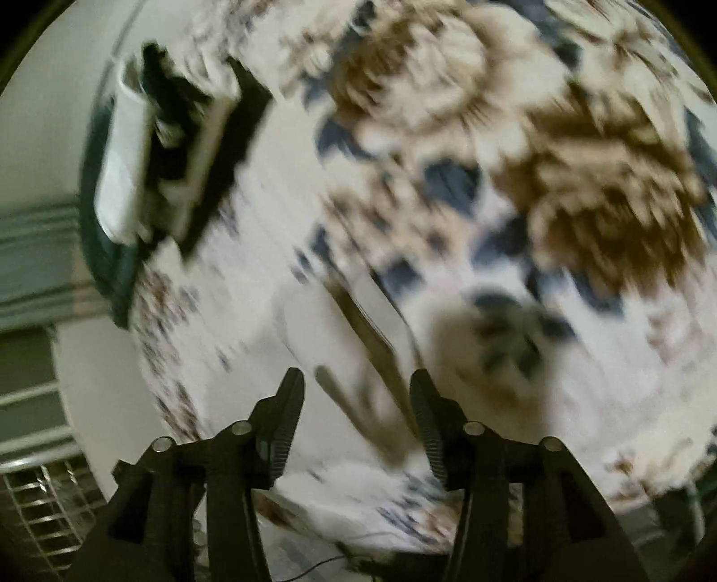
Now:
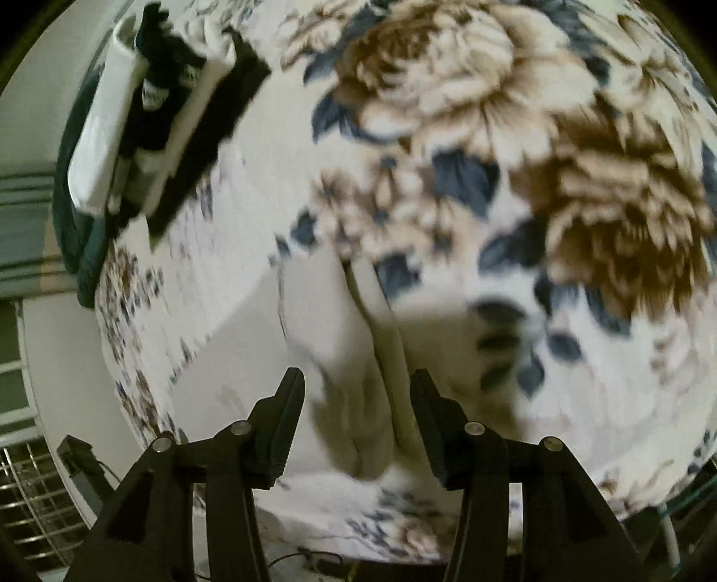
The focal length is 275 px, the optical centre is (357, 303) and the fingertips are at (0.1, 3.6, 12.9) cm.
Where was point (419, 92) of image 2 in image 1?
[403, 107]
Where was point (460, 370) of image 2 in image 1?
[464, 359]
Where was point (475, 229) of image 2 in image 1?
[464, 228]
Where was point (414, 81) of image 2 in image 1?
[398, 97]
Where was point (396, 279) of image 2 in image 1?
[402, 282]
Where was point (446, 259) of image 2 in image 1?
[442, 259]
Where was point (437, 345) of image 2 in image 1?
[441, 338]
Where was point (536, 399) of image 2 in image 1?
[536, 381]
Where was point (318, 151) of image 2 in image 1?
[323, 171]
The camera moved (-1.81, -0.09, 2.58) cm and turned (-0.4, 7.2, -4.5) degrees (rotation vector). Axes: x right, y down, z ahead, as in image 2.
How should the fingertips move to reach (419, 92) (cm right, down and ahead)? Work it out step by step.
Same point in image 1: (403, 107)
Lens distortion: large, but it has little effect on this depth
Corrected for the turn = (403, 107) rotated by (0.4, -7.2, 4.5) degrees = (383, 110)
Parallax in x = 383 - 419 = -36 px
Pixels from centre = 383 - 357 = 26 px
Depth = (focal length × move right - pixels from centre × move ahead) / parallax = (275 × (-1.81) - 26 × 2.58) / (-36) = (-497.75 - 67.08) / (-36) = -564.83 / (-36) = 15.7 cm
Right of the camera ≈ 4.6 cm
Down from the camera ≈ -15.8 cm
Offset = (right, down, depth) - fingertips = (4.6, -15.8, 15.7) - (0.1, 3.6, 12.9) = (4.5, -19.4, 2.8) cm
Between the fingers? no
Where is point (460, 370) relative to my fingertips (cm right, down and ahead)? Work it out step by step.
Same point in image 1: (464, 359)
Lens distortion: small
Corrected for the turn = (464, 359) rotated by (0.4, -7.2, 4.5) degrees = (421, 361)
Parallax in x = 421 - 460 = -39 px
Pixels from centre = 421 - 357 = 64 px
Depth = (focal length × move right - pixels from centre × move ahead) / parallax = (275 × (-1.81) - 64 × 2.58) / (-39) = (-497.75 - 165.12) / (-39) = -662.87 / (-39) = 17.0 cm
Right of the camera ≈ 6.8 cm
Down from the camera ≈ 4.4 cm
Offset = (right, down, depth) - fingertips = (6.8, 4.4, 17.0) - (0.1, 3.6, 12.9) = (6.7, 0.8, 4.1) cm
Between the fingers? no
